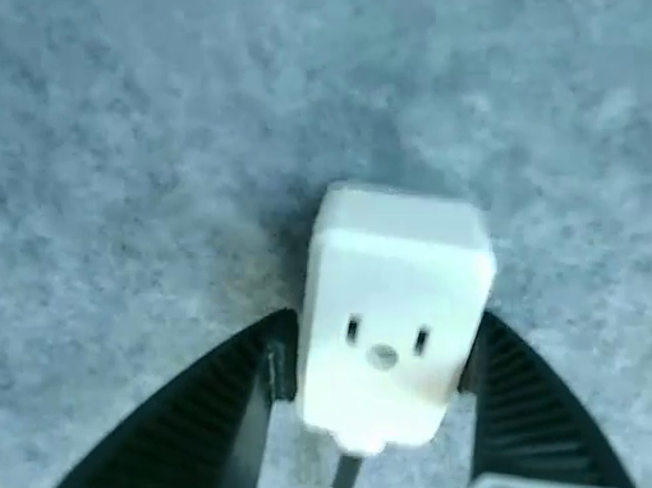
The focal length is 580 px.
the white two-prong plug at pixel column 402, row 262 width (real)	3.2 centimeters
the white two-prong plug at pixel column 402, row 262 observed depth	10.4 centimeters
